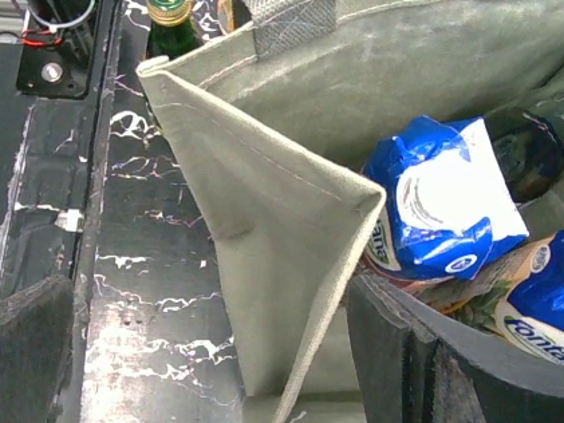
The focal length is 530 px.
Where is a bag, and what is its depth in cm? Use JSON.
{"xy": [391, 56], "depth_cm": 26.7}
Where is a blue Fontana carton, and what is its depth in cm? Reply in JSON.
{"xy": [450, 220], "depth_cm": 23.7}
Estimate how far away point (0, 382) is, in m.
0.102
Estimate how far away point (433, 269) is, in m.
0.258
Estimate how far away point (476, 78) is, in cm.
29.8
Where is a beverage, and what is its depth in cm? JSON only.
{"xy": [537, 130], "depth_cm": 27.3}
